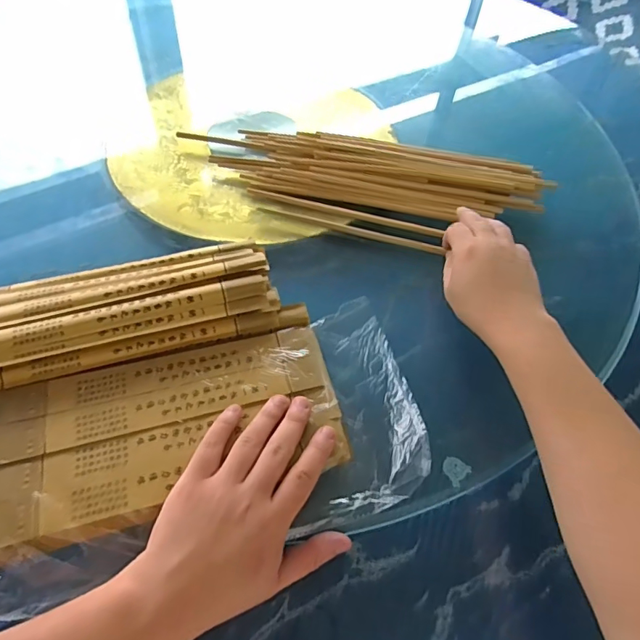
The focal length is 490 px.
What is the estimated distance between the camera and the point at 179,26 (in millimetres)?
1556

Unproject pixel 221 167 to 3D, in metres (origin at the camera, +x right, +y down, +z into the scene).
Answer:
(-0.117, -0.182, 0.579)

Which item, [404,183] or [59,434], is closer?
[59,434]

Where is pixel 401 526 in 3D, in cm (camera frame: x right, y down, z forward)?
(6.7, 17.0, 40.1)

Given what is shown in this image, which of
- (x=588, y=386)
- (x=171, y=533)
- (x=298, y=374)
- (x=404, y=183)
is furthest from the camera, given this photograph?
(x=404, y=183)

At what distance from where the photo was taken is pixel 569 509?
33.0cm

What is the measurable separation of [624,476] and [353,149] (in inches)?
16.91

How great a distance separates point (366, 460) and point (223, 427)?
116 millimetres

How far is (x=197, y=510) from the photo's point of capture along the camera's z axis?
12.93 inches

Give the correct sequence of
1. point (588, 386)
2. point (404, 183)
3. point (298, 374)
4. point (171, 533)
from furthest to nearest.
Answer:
point (404, 183) > point (298, 374) > point (588, 386) > point (171, 533)

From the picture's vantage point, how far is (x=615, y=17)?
42.27 inches

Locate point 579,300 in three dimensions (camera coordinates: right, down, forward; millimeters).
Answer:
(283, -22, 530)

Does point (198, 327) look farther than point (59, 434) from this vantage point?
Yes

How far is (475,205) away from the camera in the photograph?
557mm

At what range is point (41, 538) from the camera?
0.337 meters

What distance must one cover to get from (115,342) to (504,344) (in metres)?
0.324

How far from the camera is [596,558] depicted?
1.005 ft

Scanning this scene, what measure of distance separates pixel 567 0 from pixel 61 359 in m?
1.324

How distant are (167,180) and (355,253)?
0.792 ft

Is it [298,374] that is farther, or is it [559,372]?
[298,374]

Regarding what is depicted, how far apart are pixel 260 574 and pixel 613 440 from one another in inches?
9.98

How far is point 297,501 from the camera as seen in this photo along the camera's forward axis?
34.6 centimetres

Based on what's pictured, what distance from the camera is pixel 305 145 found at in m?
0.581
